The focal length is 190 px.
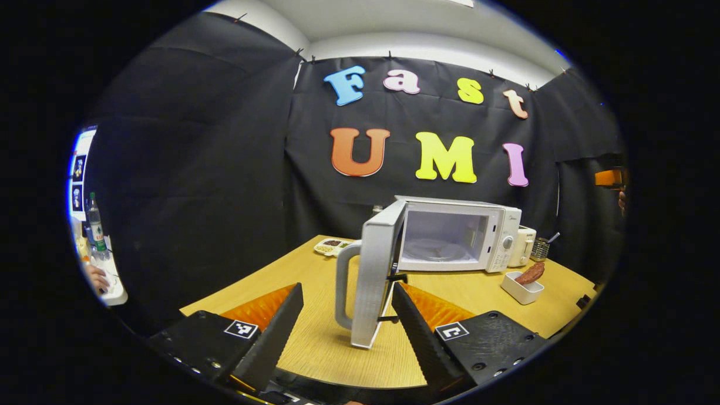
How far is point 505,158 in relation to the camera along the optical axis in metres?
0.80

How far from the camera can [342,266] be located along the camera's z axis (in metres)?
0.21

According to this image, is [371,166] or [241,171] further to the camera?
[371,166]

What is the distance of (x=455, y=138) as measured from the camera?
88.5cm

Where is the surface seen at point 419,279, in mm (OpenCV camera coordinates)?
(168, 244, 465)

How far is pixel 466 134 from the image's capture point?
2.863 ft

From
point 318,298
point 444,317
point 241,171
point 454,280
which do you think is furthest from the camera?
point 241,171

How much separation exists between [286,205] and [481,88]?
1.49 metres

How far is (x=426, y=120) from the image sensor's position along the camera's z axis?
0.90 meters

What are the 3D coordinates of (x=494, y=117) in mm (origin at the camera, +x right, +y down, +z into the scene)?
(827, -592, 815)

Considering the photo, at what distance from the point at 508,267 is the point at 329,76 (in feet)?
4.75

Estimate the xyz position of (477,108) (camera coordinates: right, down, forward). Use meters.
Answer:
(0.718, -0.645, 0.842)

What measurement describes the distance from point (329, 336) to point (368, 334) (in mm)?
108

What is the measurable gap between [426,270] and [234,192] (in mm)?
814

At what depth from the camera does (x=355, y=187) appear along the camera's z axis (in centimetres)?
92.6

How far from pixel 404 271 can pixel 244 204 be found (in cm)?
72.0

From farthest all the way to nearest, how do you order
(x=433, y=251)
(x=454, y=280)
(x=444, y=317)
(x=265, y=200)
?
(x=265, y=200)
(x=433, y=251)
(x=454, y=280)
(x=444, y=317)

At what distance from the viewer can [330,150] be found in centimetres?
93.0

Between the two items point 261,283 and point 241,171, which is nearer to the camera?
point 261,283

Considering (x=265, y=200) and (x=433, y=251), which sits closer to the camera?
(x=433, y=251)

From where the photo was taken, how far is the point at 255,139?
73.9cm

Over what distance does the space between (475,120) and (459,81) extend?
13.37 inches

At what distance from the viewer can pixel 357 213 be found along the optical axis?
92.5 centimetres
